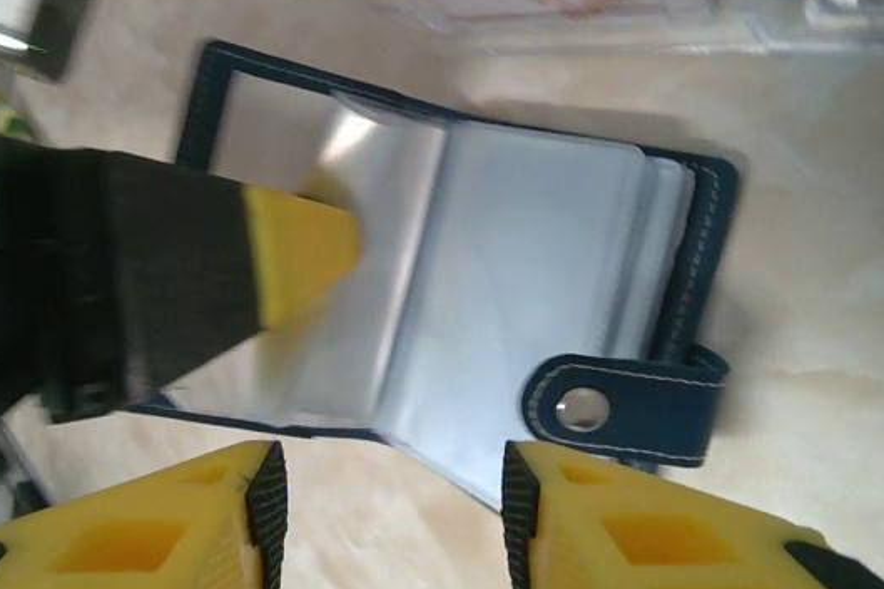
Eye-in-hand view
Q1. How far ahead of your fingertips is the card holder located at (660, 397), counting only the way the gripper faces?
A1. 3.6cm

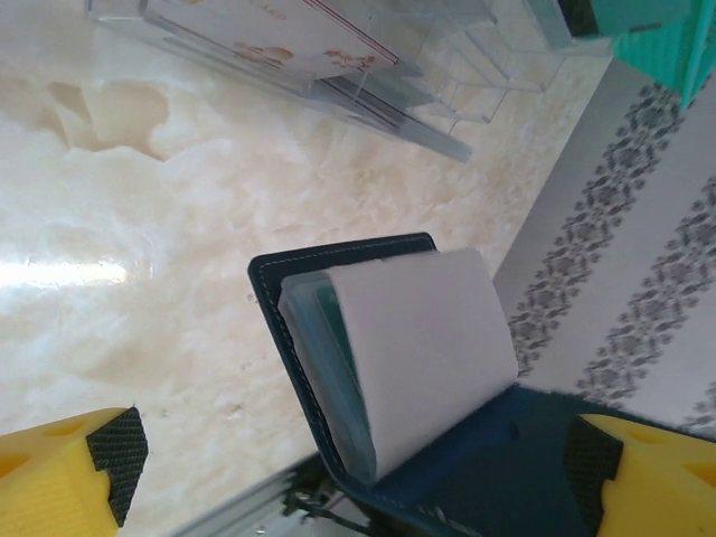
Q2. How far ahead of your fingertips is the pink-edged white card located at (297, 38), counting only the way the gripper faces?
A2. 10.0cm

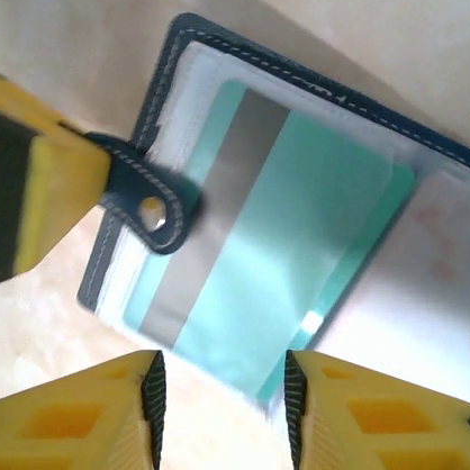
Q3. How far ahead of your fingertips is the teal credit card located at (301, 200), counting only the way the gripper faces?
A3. 3.9cm

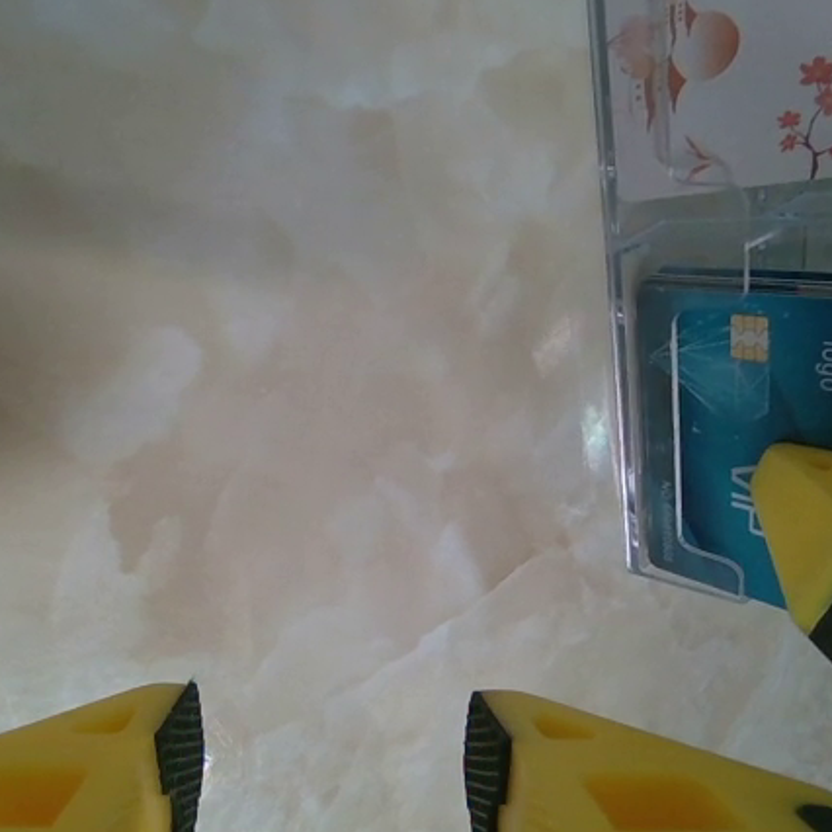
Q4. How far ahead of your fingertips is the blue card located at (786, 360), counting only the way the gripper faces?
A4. 10.0cm

